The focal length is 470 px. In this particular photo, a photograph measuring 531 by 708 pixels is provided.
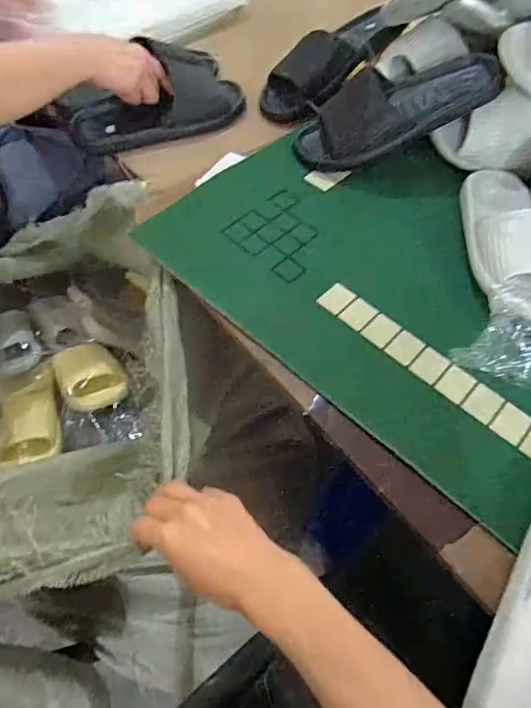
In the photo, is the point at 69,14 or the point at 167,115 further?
the point at 69,14

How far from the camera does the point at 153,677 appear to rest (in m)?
0.81

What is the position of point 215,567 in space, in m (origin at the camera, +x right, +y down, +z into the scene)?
(-0.036, 0.154, 0.342)

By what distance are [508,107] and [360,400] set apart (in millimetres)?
427

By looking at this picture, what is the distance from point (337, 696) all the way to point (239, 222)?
1.584ft

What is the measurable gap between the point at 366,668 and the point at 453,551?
13.2 centimetres

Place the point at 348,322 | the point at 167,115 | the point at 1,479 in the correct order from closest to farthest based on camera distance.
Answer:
the point at 1,479 < the point at 348,322 < the point at 167,115

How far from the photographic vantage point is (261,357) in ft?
1.61

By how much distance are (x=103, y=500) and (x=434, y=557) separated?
320 mm

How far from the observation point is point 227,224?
58.2 centimetres

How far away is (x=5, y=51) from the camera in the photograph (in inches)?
22.46

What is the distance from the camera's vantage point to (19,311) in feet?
2.74

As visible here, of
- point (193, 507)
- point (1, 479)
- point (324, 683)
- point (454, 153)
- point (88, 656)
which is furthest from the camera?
point (88, 656)

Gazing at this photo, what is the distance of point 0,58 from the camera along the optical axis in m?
0.57

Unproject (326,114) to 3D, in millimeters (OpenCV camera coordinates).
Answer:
(87, -341, 674)

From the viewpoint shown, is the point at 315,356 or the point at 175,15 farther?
the point at 175,15

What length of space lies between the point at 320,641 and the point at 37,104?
0.68m

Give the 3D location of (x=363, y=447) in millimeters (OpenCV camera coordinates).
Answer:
(89, 86, 434)

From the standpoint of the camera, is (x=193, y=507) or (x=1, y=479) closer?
(x=193, y=507)

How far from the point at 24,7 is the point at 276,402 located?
89.0 cm

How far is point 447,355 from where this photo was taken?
49.4cm

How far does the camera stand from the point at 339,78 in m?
0.67

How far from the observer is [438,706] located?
28.8 cm
